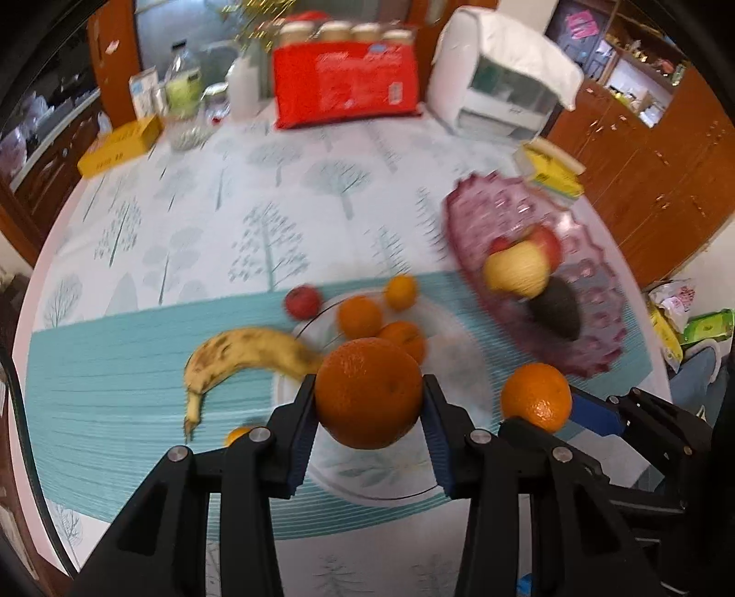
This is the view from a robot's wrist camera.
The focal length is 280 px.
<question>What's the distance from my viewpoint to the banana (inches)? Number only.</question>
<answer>8.2</answer>
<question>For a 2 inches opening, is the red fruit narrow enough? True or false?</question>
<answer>true</answer>
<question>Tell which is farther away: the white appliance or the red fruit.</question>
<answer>white appliance</answer>
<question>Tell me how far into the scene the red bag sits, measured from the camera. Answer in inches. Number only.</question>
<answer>14.4</answer>
